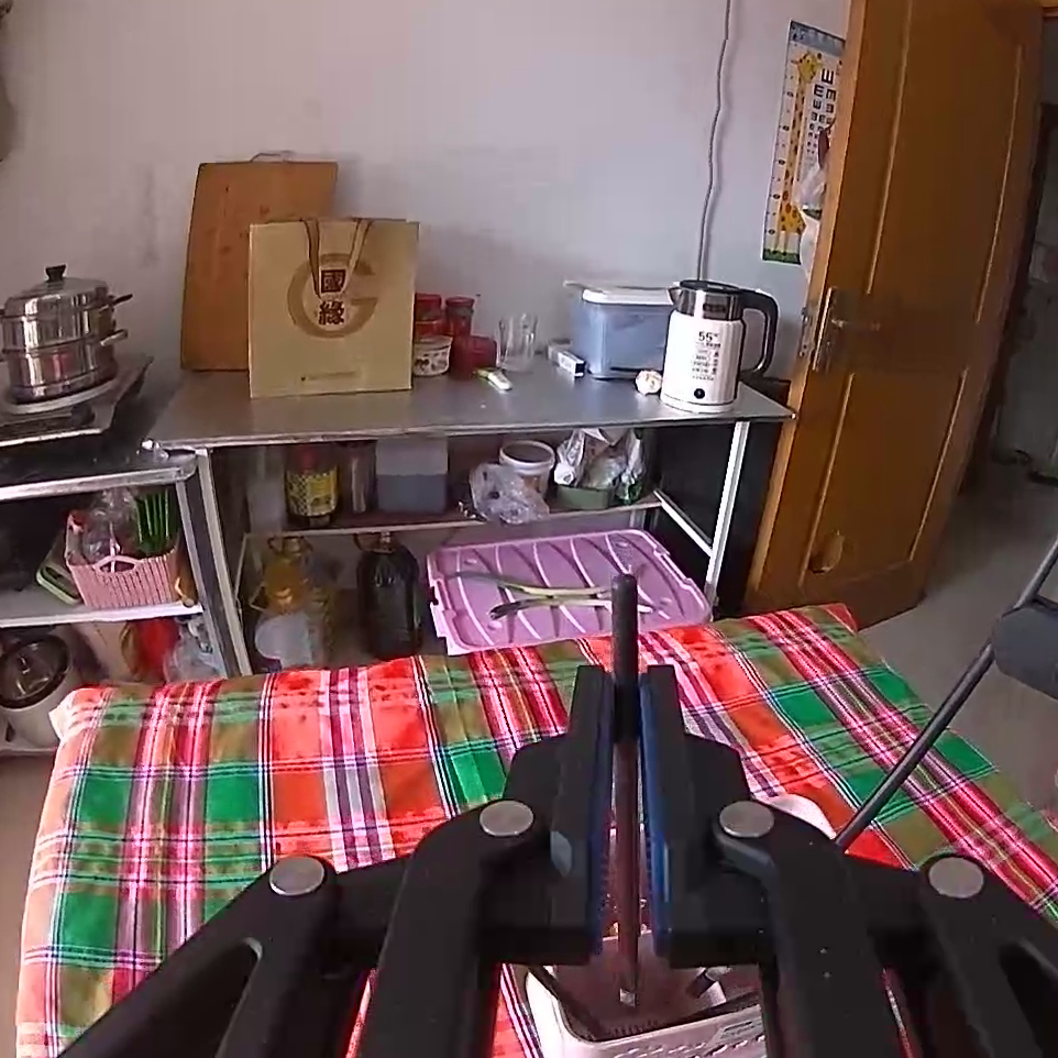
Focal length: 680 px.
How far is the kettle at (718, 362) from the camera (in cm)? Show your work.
Real size ~ 24.0 cm
Opposite edges: (714, 409), (726, 285)
Size in the image = sqrt((726 - 714)**2 + (409 - 285)**2) = 125 px
Depth = focal length * real size / size in the image = 680 * 24.0 / 125 = 130.6 cm
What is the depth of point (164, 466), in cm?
87.7
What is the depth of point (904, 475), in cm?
172.3
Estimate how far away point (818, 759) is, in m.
0.529
